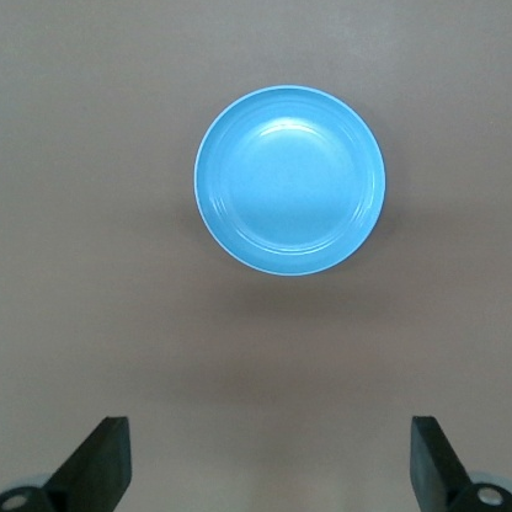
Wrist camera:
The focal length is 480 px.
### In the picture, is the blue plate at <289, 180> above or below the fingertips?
Above

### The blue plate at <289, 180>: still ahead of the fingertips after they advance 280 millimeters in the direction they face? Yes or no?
Yes

